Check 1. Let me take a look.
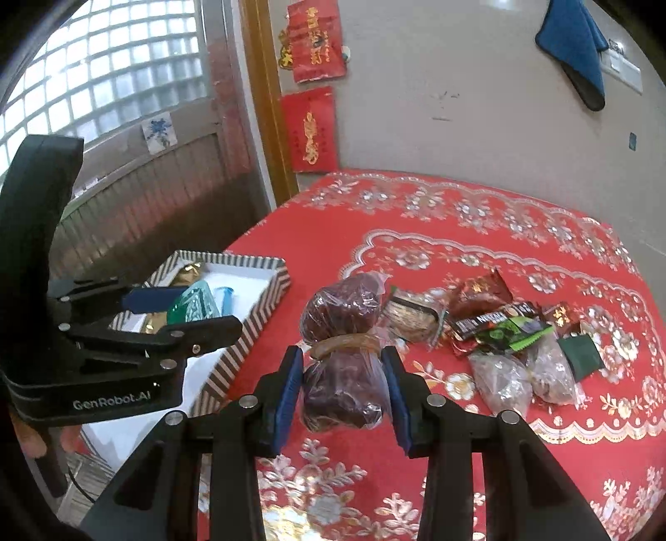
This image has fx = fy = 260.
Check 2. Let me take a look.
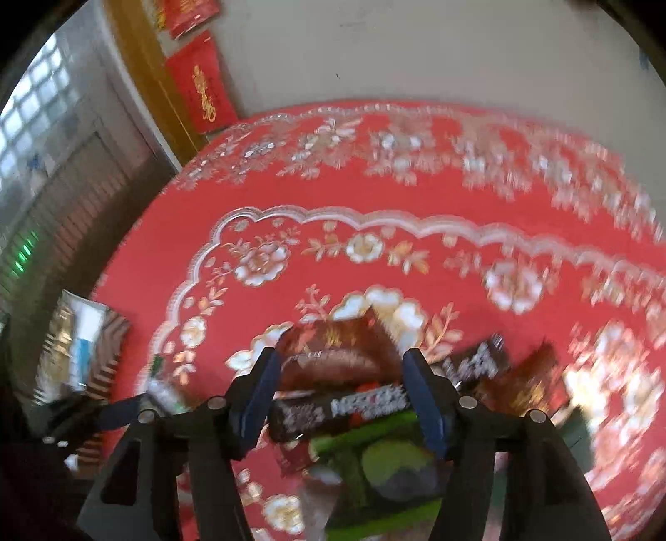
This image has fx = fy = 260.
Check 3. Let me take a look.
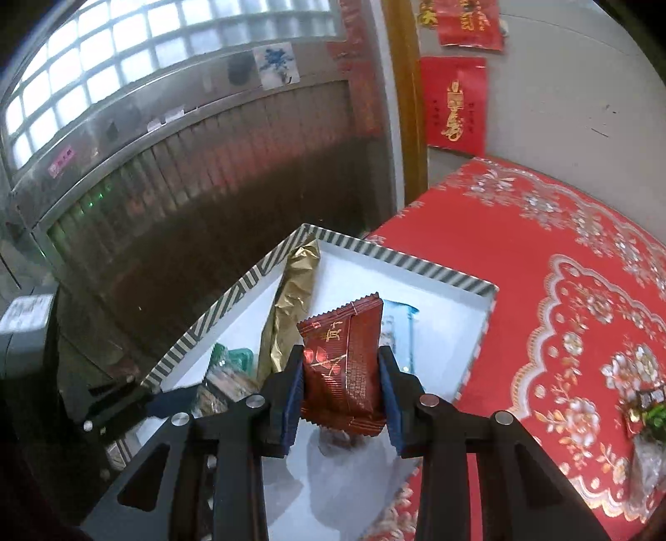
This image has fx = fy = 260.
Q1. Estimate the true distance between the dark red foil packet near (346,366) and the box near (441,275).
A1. Roughly 6.1 inches

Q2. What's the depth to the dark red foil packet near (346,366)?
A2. Roughly 3.9 inches

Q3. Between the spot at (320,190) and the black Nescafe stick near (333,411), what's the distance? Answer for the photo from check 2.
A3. Roughly 7.9 inches

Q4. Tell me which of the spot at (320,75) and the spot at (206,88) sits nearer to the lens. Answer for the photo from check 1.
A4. The spot at (206,88)

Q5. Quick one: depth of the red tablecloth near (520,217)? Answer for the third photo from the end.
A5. Roughly 16.3 inches

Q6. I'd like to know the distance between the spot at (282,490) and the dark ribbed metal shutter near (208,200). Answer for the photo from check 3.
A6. Roughly 15.3 inches

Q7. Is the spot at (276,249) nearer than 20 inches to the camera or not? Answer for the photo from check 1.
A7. Yes

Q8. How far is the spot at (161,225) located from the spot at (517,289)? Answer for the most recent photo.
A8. Roughly 18.6 inches

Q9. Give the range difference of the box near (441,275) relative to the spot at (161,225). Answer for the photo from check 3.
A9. Roughly -3.5 inches

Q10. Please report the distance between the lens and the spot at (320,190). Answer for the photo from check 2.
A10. Roughly 9.5 inches

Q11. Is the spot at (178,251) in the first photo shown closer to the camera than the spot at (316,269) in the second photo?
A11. No

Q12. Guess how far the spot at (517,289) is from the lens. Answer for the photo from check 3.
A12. Roughly 8.9 inches

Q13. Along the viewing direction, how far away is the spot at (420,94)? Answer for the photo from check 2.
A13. Roughly 13.3 inches

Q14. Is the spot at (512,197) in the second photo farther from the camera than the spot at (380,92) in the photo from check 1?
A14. No

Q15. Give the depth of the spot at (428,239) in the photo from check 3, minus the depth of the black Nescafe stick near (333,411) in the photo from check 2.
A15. 7.1 inches

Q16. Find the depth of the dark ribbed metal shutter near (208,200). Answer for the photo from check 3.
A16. Roughly 13.7 inches

